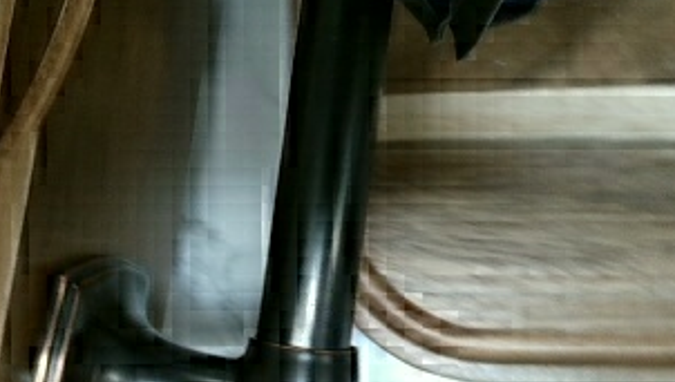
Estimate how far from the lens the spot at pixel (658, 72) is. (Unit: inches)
Close to 8.6 in.
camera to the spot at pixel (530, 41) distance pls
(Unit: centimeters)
That's 22.3 cm.
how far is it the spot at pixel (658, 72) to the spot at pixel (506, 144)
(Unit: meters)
Estimated: 0.052 m.
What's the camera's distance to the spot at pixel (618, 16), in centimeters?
The spot at pixel (618, 16) sits about 22.1 cm away.
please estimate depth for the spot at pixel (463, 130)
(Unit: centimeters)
22.3 cm or so.
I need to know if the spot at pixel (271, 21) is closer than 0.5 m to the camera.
Yes.
